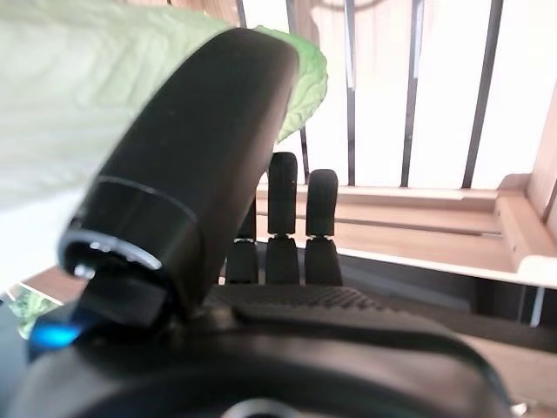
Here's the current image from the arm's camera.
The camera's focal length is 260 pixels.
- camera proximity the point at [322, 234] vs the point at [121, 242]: point at [121, 242]
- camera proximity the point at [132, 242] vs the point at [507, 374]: point at [132, 242]
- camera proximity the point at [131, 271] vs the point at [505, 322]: point at [131, 271]
